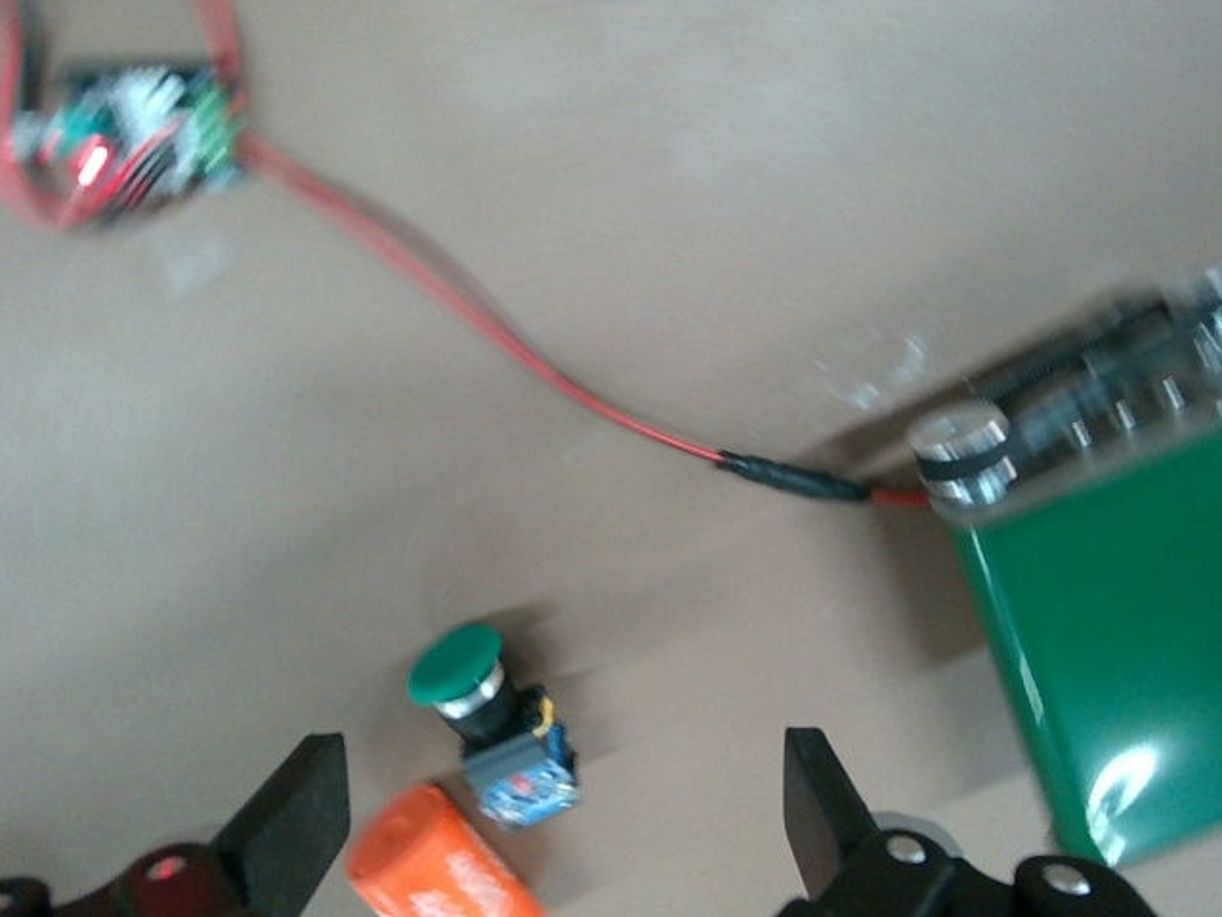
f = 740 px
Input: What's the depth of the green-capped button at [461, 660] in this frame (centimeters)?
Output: approx. 27.7 cm
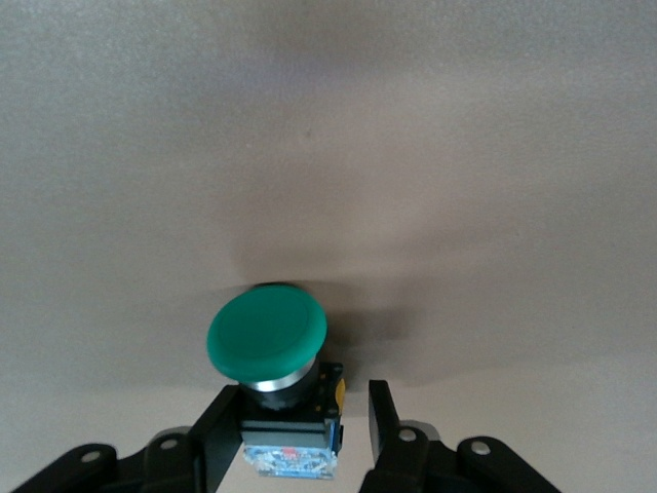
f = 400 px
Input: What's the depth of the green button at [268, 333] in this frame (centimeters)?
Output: approx. 12.2 cm
